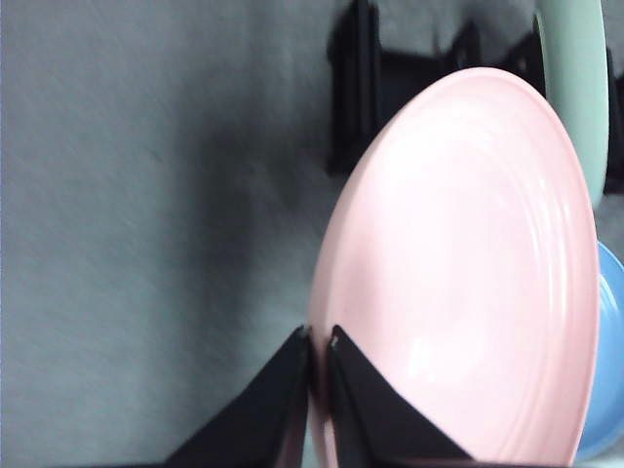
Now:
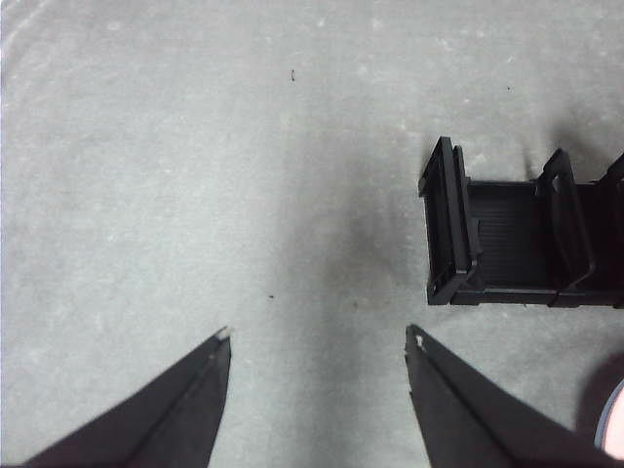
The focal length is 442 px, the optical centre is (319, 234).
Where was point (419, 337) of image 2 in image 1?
on the gripper
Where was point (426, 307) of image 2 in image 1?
[324, 176]
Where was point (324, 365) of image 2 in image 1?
[216, 229]
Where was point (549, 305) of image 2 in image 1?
hidden
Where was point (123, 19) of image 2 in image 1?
out of view
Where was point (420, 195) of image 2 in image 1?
[328, 59]
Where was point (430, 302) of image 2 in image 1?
[329, 169]
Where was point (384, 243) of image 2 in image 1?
[285, 107]
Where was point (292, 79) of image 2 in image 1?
out of view
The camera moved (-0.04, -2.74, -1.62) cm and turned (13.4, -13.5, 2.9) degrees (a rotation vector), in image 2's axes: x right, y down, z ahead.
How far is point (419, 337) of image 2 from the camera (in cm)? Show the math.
Same point in image 1: it moves with the camera, so can't triangulate
Depth by eye ~ 11.2 cm
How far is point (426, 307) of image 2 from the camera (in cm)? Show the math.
Same point in image 1: (324, 176)
Lens distortion: small
Without the rotation = (324, 176) rotated by (-13.4, 13.5, -2.9) degrees = (430, 277)
Parallax in y = 277 - 307 = -30 px
Pixels from centre = 277 - 234 = 43 px
Depth = (focal length * move down - pixels from centre * move ahead) / parallax = (442 * (-2.74) - 43 * (-1.62)) / (-30) = (-1211.08 - (-69.66)) / (-30) = -1141.42 / (-30) = 38.0 cm
